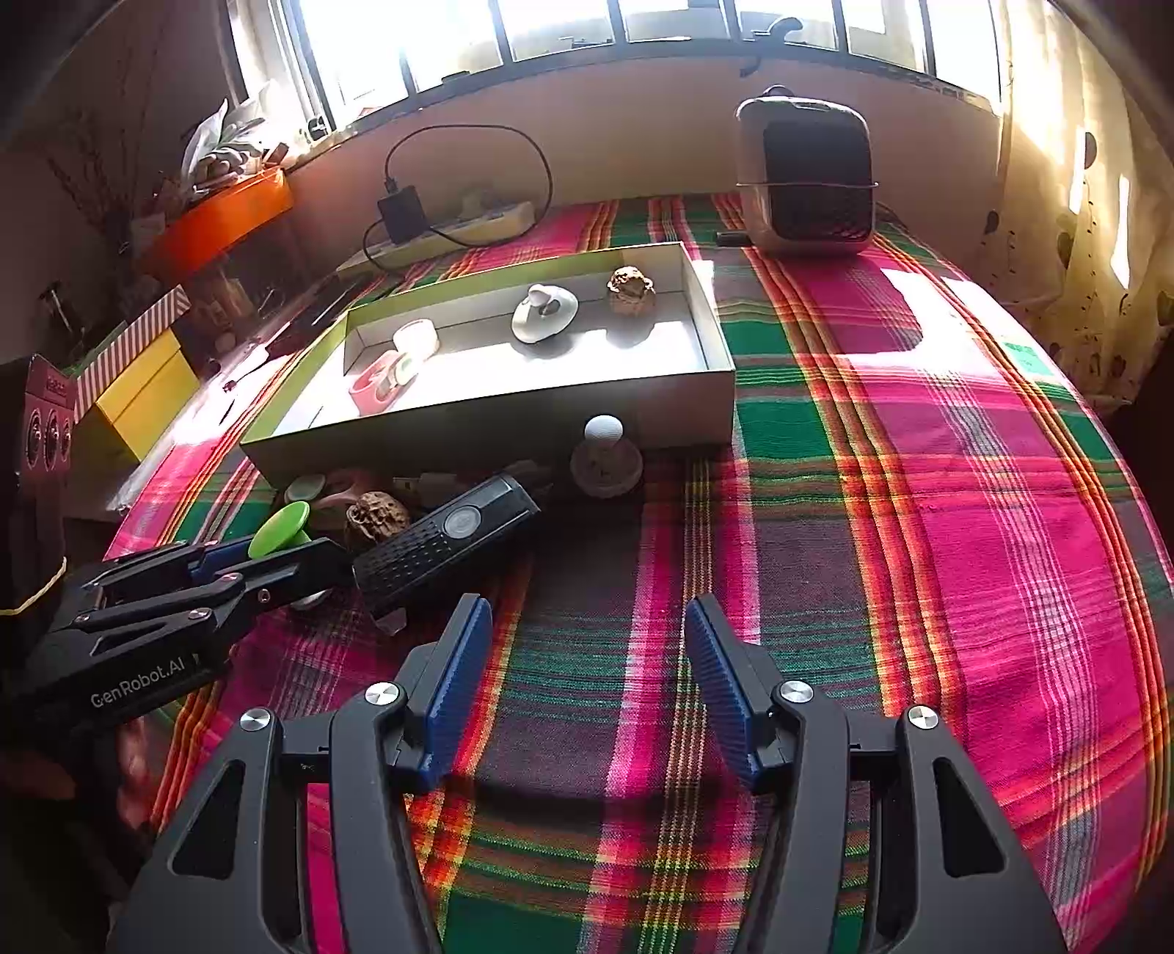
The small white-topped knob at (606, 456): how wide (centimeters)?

2.5 cm

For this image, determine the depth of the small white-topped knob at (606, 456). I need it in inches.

6.2 in

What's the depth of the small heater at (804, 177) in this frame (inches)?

9.5 in

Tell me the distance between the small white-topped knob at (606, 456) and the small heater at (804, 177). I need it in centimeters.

27.8 cm

